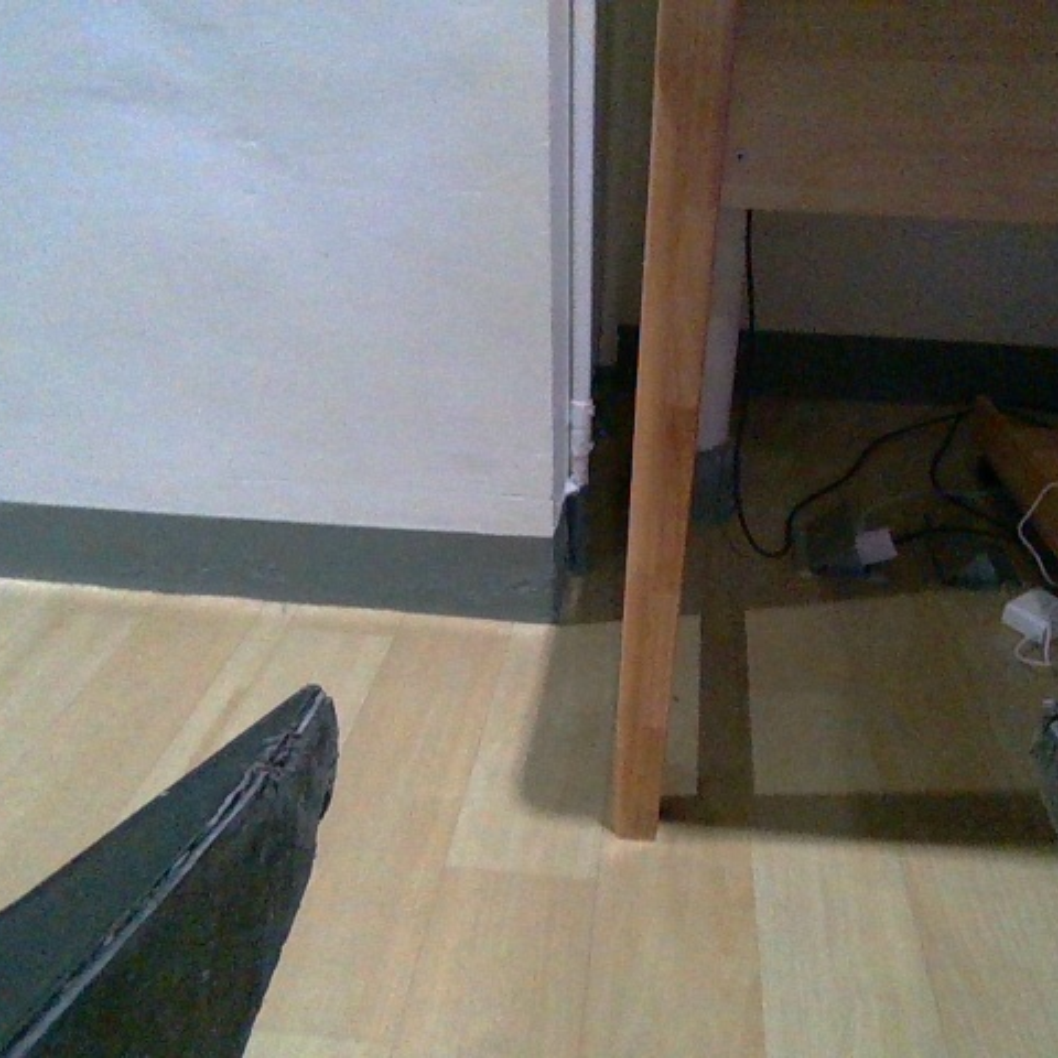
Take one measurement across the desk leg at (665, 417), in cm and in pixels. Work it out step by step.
Actual size ≈ 3.7 cm
Edges: (636, 416), (697, 420)
Apparent size = √((697 − 636)² + (420 − 416)²) = 61 px
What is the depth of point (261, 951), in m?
0.085
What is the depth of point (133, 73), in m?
0.700
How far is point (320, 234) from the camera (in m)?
0.762
